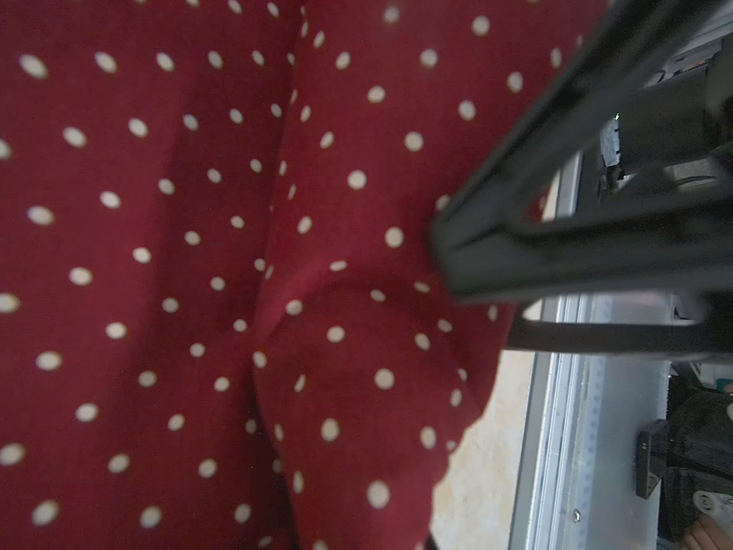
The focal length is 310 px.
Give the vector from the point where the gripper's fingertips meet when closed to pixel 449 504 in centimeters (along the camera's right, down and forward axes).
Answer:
(4.6, 5.3, 5.8)

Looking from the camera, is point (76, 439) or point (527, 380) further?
point (527, 380)

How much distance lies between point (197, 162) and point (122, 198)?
18 millimetres

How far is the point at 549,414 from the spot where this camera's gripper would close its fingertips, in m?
0.20

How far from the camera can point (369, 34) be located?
0.213 ft

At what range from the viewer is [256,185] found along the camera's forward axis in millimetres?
80

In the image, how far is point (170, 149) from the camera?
67mm

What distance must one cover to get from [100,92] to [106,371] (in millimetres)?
53

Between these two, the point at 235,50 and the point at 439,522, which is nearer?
the point at 235,50

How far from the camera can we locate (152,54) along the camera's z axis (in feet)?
0.21

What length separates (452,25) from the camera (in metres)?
0.06

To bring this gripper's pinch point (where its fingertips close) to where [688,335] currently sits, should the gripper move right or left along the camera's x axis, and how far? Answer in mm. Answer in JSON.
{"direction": "right", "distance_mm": 98}

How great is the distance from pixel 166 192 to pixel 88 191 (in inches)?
0.53

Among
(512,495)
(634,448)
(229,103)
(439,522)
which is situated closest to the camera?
(229,103)

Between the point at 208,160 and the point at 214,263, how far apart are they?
0.92 inches

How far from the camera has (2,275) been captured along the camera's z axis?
5.1 cm

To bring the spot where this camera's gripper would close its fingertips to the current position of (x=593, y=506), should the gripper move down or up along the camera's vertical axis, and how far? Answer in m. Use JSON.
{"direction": "down", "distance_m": 0.152}

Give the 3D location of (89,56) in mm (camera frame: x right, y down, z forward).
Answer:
(-55, -40, 58)

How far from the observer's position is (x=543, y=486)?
223mm

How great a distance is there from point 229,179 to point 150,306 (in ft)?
0.11

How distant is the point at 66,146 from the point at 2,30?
0.062 ft

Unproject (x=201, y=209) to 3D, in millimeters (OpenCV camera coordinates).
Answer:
(-40, -15, 72)

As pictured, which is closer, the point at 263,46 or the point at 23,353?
the point at 23,353

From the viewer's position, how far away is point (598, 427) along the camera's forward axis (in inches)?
11.79

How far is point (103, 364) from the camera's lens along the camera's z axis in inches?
2.34

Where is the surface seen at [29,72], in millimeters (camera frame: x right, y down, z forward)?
(-62, -35, 54)

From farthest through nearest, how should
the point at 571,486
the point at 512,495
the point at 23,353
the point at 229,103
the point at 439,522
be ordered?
the point at 571,486
the point at 512,495
the point at 439,522
the point at 229,103
the point at 23,353
